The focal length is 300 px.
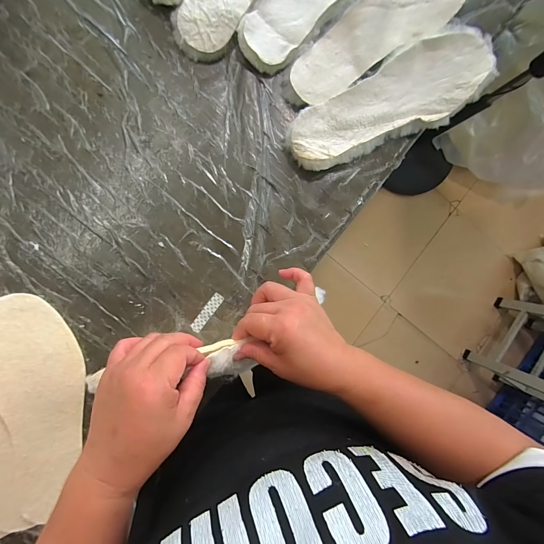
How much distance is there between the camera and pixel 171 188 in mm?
381

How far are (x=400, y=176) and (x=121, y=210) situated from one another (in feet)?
3.655

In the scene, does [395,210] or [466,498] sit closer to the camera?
[466,498]

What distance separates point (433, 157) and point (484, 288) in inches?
24.61

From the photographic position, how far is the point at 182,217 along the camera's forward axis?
15.08 inches

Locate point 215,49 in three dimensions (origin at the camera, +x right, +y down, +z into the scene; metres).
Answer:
(-0.068, -0.269, 0.363)

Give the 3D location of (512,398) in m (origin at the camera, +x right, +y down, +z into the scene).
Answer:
(1.055, 0.557, 1.322)

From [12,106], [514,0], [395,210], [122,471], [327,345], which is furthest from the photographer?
[395,210]

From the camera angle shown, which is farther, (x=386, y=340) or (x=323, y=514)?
(x=386, y=340)

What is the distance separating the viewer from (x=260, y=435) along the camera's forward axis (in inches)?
13.11

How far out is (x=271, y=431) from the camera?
0.341 meters

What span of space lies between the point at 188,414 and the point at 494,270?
1519 millimetres

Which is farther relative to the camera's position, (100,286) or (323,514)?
(100,286)

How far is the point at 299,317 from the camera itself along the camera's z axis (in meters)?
0.284

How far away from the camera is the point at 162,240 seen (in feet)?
1.259

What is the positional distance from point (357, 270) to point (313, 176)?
926mm

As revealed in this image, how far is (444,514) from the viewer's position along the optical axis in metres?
0.182

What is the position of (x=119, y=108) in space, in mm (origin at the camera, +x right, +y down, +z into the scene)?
(-186, -200, 369)

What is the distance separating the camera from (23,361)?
1.151 ft

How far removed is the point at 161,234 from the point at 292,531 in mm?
325

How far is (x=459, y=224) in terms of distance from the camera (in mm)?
1289

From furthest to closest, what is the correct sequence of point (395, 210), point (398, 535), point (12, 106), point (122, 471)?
point (395, 210) > point (12, 106) > point (122, 471) > point (398, 535)

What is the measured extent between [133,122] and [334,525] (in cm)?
44.1
